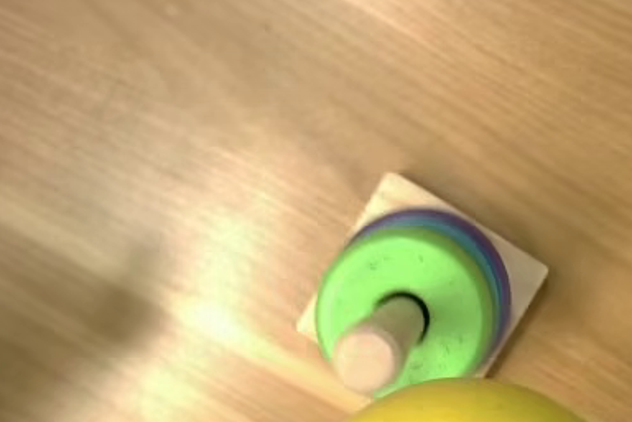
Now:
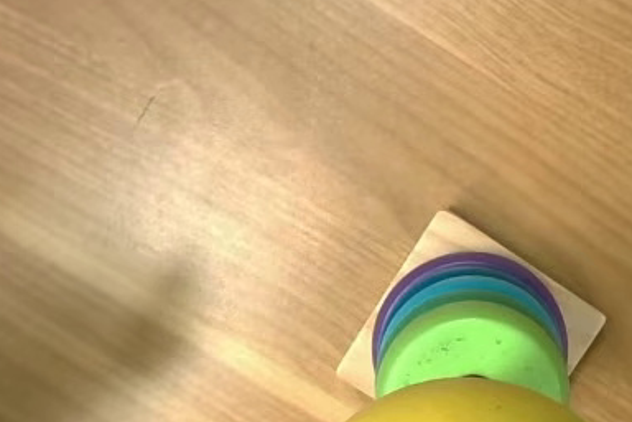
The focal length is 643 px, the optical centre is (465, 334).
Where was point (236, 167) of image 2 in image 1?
[199, 141]
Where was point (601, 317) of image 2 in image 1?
[544, 268]
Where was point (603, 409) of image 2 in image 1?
[553, 360]
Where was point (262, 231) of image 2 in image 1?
[225, 201]
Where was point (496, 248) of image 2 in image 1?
[441, 206]
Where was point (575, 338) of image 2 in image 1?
[517, 288]
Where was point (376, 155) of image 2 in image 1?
[329, 126]
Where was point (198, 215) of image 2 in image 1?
[165, 187]
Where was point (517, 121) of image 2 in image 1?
[459, 90]
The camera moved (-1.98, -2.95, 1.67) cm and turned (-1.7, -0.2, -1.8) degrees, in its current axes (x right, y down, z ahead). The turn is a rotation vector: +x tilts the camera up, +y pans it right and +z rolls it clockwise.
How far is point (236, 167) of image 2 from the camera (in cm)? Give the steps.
In image 1: (199, 141)
Lens distortion: small
Without the rotation = (199, 141) rotated by (1.7, 0.2, 1.8) degrees = (206, 112)
Parallax in y = 112 − 167 = -55 px
Pixels from centre = 112 − 334 = -222 px
Depth = (focal length × move down − pixels from centre × move ahead) ÷ parallax = (643 × (-2.95) − (-222) × 1.67) ÷ (-55) = (-1896.85 − (-370.74)) ÷ (-55) = -1526.11 ÷ (-55) = 27.7 cm
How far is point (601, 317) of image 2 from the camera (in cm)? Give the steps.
In image 1: (544, 268)
Lens distortion: small
Without the rotation = (544, 268) rotated by (1.7, 0.2, 1.8) degrees = (549, 251)
Parallax in y = 251 − 317 = -66 px
Pixels from centre = 251 − 334 = -83 px
Depth = (focal length × move down − pixels from centre × move ahead) ÷ parallax = (643 × (-2.95) − (-83) × 1.67) ÷ (-66) = (-1896.85 − (-138.61)) ÷ (-66) = -1758.24 ÷ (-66) = 26.6 cm
